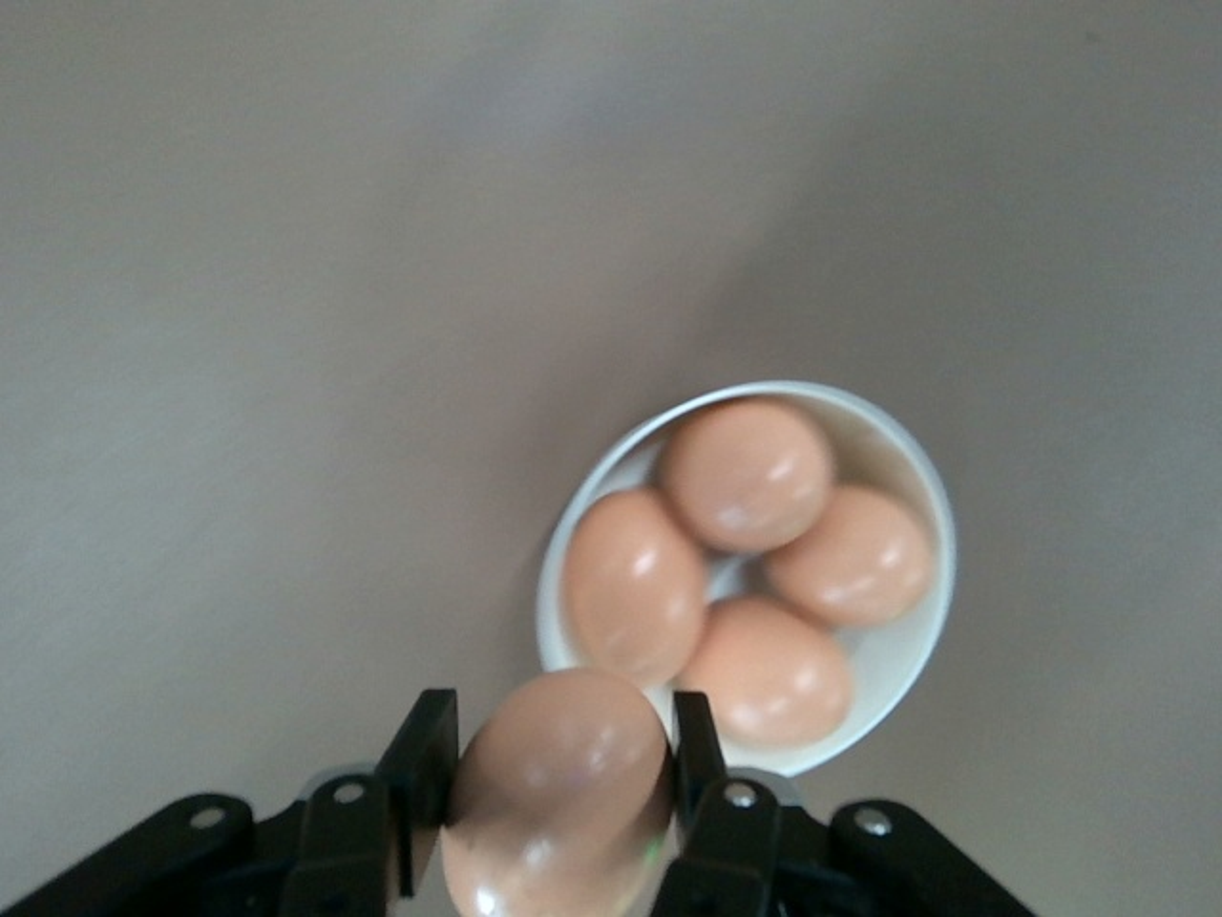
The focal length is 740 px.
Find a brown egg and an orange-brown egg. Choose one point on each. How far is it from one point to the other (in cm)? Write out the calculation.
Brown egg: pixel (860, 568), depth ≈ 20.3 cm
Orange-brown egg: pixel (558, 820), depth ≈ 13.1 cm
Difference in the image plane ≈ 8.5 cm
Depth difference = 20.3 − 13.1 = 7.2 cm
Total distance = √(difference in the image plane² + depth difference²) = √(8.5² + 7.2²) = 11.1 cm
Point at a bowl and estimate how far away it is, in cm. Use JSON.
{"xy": [875, 449], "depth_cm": 21.4}
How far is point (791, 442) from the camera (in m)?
0.194
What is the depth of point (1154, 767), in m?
0.309
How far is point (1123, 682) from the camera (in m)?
0.295
